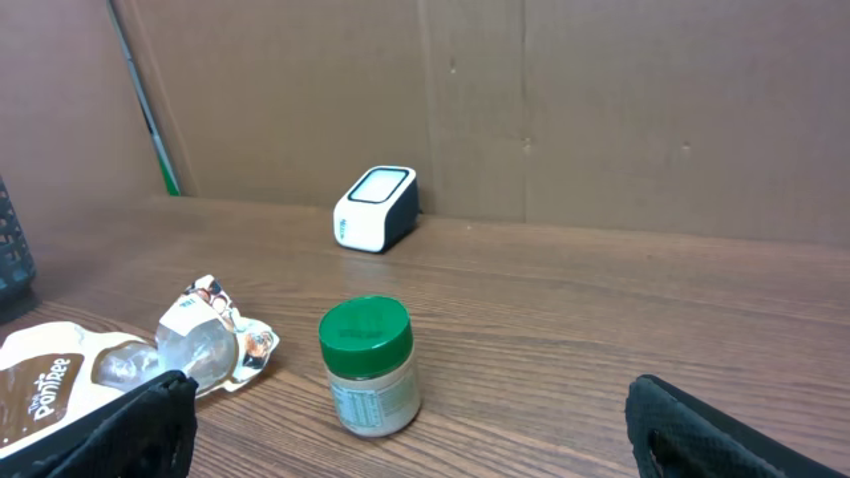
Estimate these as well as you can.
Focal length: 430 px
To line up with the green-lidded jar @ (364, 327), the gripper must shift left.
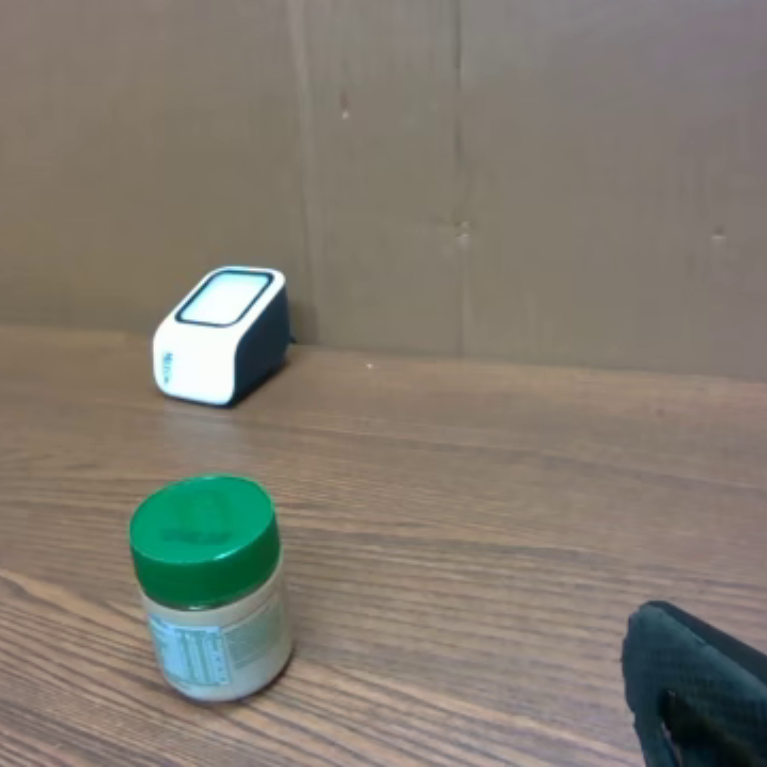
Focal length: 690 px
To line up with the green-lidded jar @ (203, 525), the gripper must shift left.
